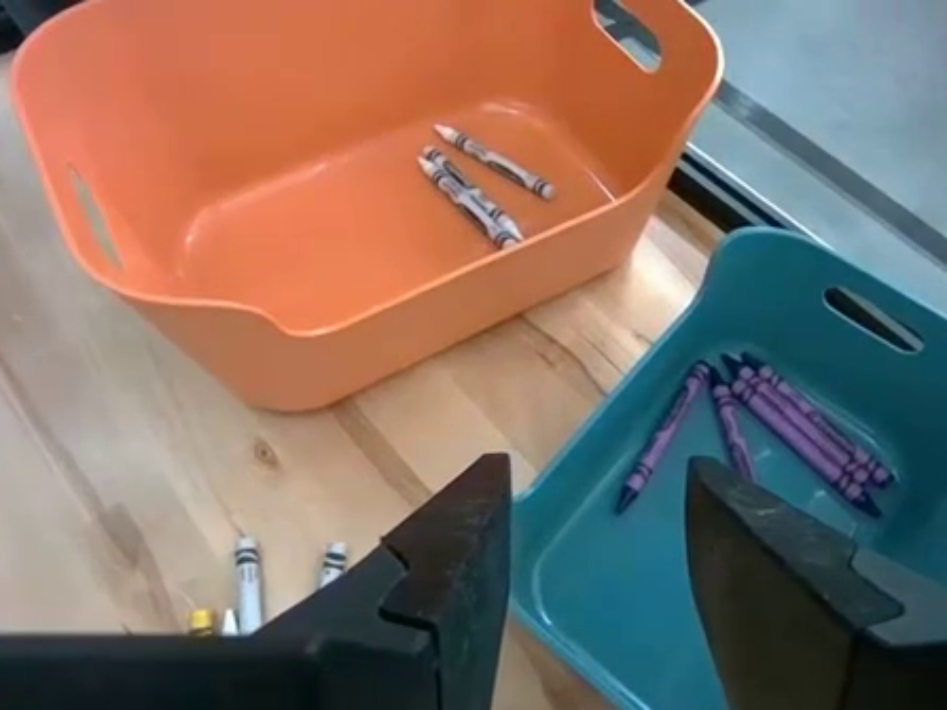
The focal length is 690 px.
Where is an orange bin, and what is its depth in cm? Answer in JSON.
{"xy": [227, 117], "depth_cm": 36.5}
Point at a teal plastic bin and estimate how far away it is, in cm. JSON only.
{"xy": [916, 388], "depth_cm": 30.6}
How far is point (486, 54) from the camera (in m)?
0.418
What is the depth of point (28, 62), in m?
0.277
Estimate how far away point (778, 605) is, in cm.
7.4
